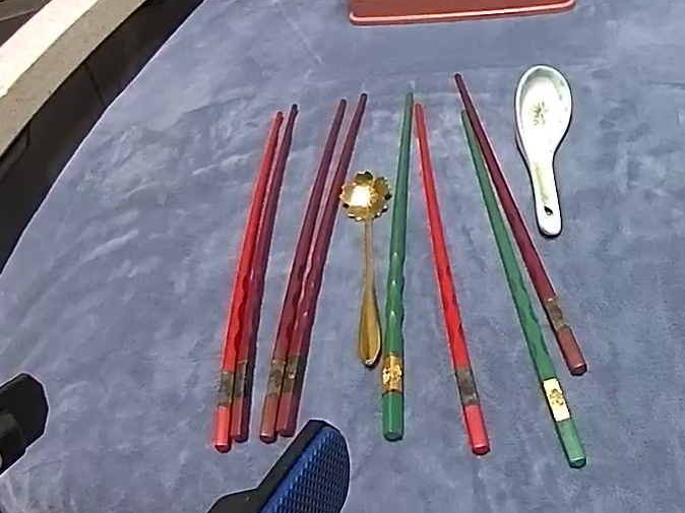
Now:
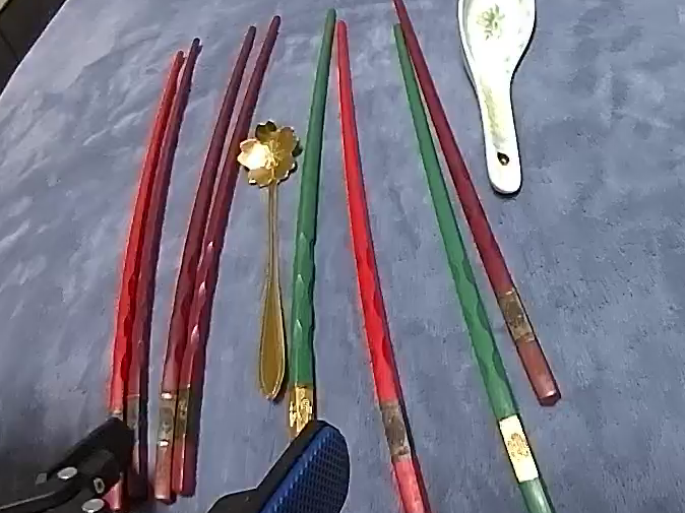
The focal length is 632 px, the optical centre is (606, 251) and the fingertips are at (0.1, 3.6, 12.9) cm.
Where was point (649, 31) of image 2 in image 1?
[656, 127]
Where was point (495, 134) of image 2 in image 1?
[542, 194]
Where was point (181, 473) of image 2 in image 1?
[285, 419]
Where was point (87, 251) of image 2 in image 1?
[199, 256]
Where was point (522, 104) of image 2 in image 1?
[562, 175]
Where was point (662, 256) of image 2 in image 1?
[661, 282]
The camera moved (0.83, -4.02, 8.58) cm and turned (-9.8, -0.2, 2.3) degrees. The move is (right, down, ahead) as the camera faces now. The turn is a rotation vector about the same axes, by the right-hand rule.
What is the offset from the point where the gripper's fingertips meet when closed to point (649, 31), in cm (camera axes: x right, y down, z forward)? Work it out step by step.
Match in image 1: (656, 127)
Lens distortion: too large to triangulate
Estimated depth ≈ 28.0 cm
Right of the camera ≈ 2.0 cm
Down from the camera ≈ -10.2 cm
From the fingertips = (right, down, depth) − fingertips = (2.0, -10.2, 28.0) − (0.1, 3.6, 12.9) = (1.9, -13.8, 15.1) cm
Between the fingers? no
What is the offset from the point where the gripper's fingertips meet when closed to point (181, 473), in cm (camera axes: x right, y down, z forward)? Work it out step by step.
Match in image 1: (285, 419)
Lens distortion: too large to triangulate
Estimated depth ≈ 17.2 cm
Right of the camera ≈ -14.7 cm
Down from the camera ≈ 7.7 cm
From the fingertips = (right, down, depth) − fingertips = (-14.7, 7.7, 17.2) − (0.1, 3.6, 12.9) = (-14.8, 4.1, 4.3) cm
Between the fingers? no
